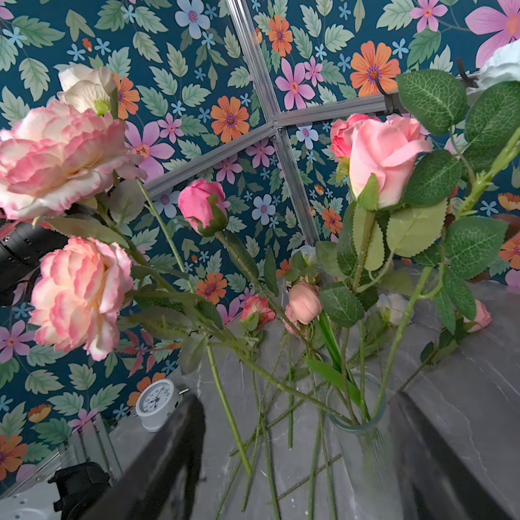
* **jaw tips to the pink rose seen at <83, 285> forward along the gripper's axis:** 0.082 metres.
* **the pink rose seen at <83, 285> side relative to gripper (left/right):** Left.
